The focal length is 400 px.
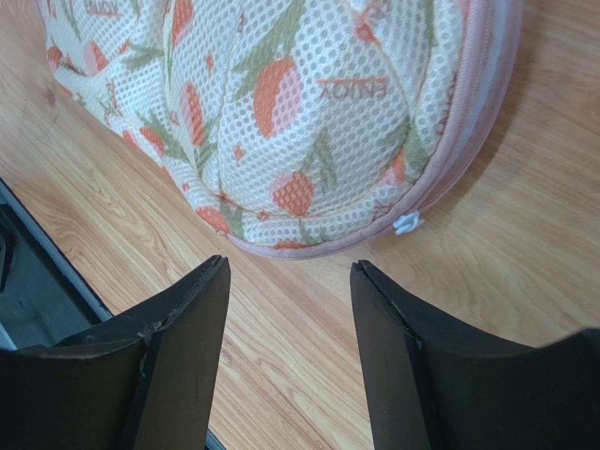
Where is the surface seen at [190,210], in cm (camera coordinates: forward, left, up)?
(24.7, 6.8, 0.9)

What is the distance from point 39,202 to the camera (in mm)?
358

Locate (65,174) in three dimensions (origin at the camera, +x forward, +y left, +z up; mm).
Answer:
(328, 195, 42)

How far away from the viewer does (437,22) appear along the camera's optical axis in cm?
12.1

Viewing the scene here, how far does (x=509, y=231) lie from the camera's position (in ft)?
0.50

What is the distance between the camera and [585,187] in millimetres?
139

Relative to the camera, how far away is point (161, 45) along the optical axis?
0.19m

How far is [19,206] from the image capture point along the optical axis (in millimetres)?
386

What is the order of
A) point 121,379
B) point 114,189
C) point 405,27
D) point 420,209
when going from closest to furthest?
1. point 121,379
2. point 405,27
3. point 420,209
4. point 114,189

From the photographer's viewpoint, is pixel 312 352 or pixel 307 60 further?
pixel 312 352

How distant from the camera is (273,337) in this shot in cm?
22.3

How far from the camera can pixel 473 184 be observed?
15.8cm

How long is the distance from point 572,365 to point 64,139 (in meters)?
0.37

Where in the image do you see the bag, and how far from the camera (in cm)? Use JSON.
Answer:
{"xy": [289, 103], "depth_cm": 14.2}

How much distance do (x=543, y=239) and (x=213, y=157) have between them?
13.3 centimetres

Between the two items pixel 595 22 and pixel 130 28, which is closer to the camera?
pixel 595 22

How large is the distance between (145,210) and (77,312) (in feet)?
0.45

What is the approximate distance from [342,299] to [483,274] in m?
0.07
